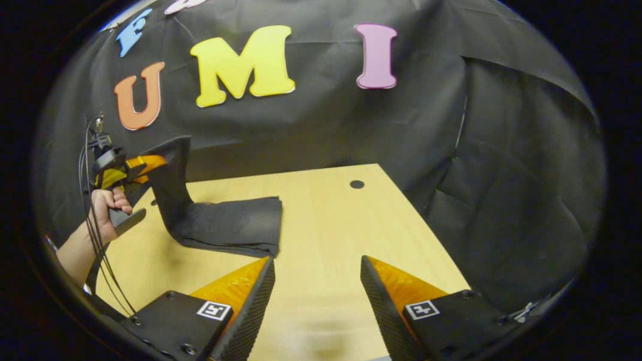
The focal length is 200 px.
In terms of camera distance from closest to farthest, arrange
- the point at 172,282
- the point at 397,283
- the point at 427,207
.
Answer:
the point at 397,283, the point at 172,282, the point at 427,207

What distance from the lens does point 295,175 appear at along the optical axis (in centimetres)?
77.5

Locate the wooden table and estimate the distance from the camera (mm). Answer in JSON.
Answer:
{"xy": [328, 297], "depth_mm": 331}

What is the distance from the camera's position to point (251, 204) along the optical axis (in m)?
0.58

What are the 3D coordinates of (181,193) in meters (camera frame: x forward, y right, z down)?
(0.472, -0.424, 0.043)

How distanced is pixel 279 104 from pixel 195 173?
21.17 inches

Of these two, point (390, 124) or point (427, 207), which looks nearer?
point (390, 124)

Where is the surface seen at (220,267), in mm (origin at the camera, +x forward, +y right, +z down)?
(420, -269, 266)

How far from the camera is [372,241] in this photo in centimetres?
45.8

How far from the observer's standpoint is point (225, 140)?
673mm

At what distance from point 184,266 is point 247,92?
667mm

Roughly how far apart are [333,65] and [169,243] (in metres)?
0.87

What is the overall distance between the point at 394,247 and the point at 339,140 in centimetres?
47.2

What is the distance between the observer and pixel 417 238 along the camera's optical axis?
0.45 meters

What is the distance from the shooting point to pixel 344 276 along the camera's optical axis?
0.38 m

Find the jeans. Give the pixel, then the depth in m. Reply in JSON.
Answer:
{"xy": [229, 225], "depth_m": 0.490}

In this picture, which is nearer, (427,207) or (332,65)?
(332,65)

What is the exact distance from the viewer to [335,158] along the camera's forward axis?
76.7cm

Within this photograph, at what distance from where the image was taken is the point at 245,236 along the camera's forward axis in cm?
46.4
